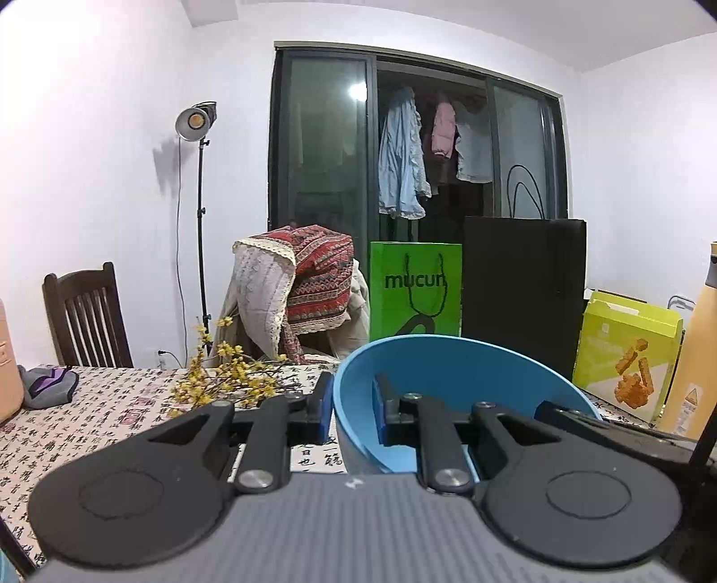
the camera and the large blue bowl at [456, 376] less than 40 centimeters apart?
Yes.
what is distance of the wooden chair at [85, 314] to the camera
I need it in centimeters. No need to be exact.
About 85 centimeters.
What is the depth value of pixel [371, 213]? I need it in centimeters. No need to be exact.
About 219 centimeters.
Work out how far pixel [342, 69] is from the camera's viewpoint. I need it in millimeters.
About 1946 millimeters.
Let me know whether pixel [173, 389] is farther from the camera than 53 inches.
No.
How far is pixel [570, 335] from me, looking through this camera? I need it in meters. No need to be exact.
About 0.58 meters.
